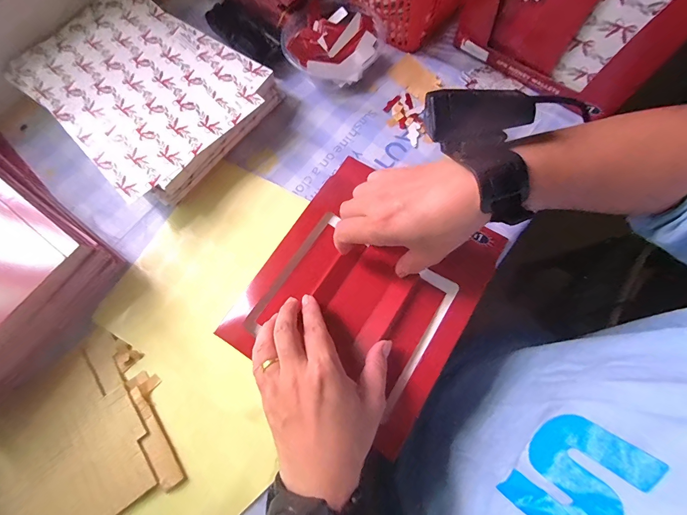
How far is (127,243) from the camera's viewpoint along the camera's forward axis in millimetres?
372

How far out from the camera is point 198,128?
36.6 centimetres

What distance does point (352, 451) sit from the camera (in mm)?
245

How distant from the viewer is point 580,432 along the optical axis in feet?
0.74

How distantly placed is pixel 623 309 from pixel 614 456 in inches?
19.43

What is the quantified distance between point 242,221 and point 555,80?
1.249 feet

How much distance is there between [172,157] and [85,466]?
29.5 centimetres

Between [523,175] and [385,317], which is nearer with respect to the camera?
[523,175]

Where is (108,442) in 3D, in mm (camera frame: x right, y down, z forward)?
(-210, 165, 309)

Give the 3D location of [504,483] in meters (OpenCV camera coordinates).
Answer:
(0.113, 0.157, 0.241)

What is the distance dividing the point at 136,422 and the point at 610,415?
0.37m

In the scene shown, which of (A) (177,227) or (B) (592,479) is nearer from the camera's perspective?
(B) (592,479)

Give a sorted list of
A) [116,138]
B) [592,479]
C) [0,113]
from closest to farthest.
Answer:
[592,479] < [116,138] < [0,113]

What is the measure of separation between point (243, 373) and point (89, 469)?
0.15 metres

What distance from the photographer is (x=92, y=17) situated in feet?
1.38

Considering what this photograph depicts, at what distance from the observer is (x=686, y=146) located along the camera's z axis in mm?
232

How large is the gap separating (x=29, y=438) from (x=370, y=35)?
1.761ft

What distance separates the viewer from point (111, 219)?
38.2 cm

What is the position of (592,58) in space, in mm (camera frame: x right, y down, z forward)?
(247, -198, 344)

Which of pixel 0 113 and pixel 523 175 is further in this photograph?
pixel 0 113

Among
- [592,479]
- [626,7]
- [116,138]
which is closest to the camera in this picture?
[592,479]

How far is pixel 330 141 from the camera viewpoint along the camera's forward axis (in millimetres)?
401

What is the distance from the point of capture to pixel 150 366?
0.33 meters
